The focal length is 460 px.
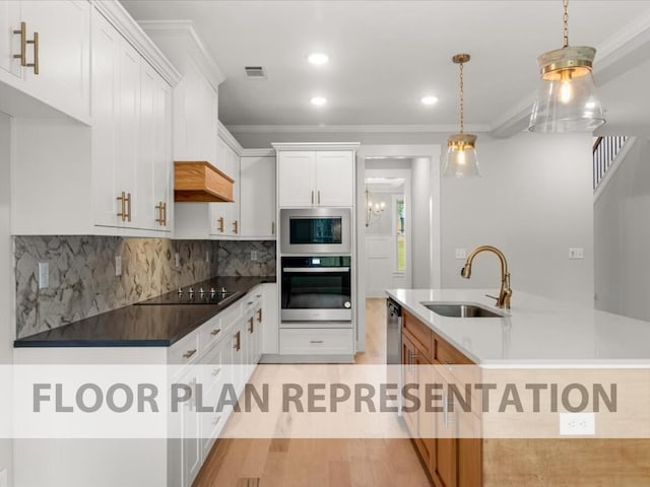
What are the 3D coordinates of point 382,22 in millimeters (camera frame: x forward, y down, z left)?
(2854, -1359, -353)

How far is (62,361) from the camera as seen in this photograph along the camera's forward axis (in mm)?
1868

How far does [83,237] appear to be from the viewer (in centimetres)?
242

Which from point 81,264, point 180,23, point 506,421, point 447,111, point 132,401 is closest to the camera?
point 506,421

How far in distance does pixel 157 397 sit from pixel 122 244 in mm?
1272

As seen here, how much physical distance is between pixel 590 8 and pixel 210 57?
2.42m

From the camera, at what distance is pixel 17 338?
6.13ft

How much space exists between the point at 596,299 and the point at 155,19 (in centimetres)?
759

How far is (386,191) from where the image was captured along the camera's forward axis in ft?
34.3

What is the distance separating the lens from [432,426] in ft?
7.45

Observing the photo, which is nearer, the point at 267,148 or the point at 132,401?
the point at 132,401

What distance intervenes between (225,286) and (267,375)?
96 centimetres

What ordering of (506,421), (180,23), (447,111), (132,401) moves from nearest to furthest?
1. (506,421)
2. (132,401)
3. (180,23)
4. (447,111)

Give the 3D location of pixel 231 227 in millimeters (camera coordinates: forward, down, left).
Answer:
(4559, -155, 923)

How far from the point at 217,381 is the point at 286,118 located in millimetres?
3146

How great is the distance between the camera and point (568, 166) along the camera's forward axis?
17.5ft

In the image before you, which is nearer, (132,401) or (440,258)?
(132,401)

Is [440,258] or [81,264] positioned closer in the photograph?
[81,264]

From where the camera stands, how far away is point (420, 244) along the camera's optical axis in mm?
6652

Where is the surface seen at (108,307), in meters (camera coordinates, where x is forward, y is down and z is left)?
(2.64, 0.37, 1.23)

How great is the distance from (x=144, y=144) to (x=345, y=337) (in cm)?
304

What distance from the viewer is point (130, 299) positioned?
293cm

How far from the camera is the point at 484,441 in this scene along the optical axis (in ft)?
5.16
